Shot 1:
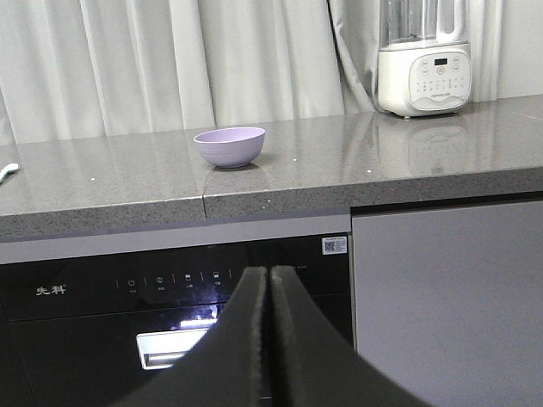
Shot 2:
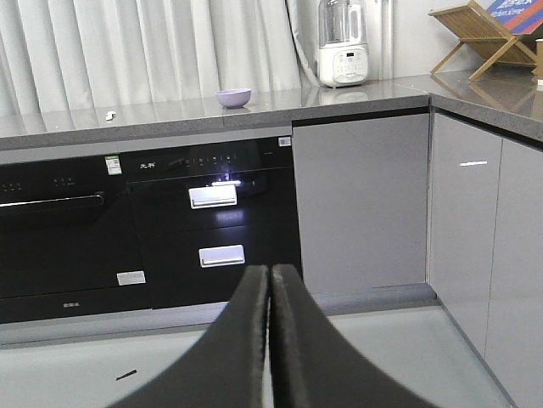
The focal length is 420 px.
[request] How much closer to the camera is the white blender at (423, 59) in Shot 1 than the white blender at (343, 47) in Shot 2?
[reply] 68.7 cm
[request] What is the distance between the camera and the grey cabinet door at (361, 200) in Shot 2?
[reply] 149.1 cm
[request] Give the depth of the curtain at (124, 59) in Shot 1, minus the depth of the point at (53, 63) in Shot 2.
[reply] -72.0 cm
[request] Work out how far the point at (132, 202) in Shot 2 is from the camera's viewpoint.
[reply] 148.7 cm
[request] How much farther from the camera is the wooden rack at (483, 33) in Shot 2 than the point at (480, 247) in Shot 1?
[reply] 82.7 cm
